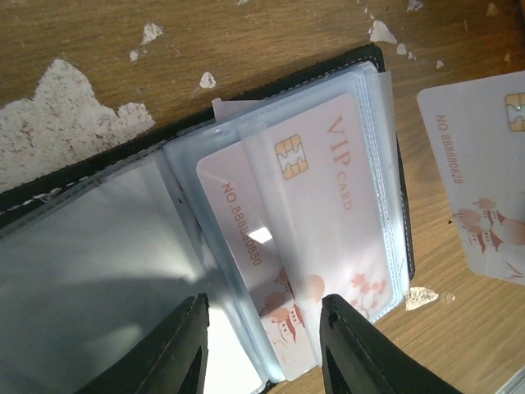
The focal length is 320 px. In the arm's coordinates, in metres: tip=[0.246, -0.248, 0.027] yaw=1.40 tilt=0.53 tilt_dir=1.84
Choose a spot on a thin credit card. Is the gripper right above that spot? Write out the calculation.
Thin credit card: at (474, 118)
Spot straight below the gripper: (256, 308)
Gap right in the image ≈ 0.058 m
Gap up in the image ≈ 0.057 m
Image right, in the arm's axes = (cos(yaw), sin(yaw)) = (cos(1.40), sin(1.40)) = (0.170, 0.985)
Image up, in the arm's axes = (-sin(yaw), cos(yaw)) = (-0.985, 0.170)
Move = gap right · image right + gap up · image up = 0.058 · (0.170, 0.985) + 0.057 · (-0.985, 0.170) = (-0.046, 0.067) m
Goal = tip + move = (0.246, -0.248) + (-0.046, 0.067) = (0.200, -0.181) m
Distance to move = √((-0.046)² + 0.067²) = 0.081 m
Lined up (within 0.02 m)? 0.081 ≥ 0.02, so no
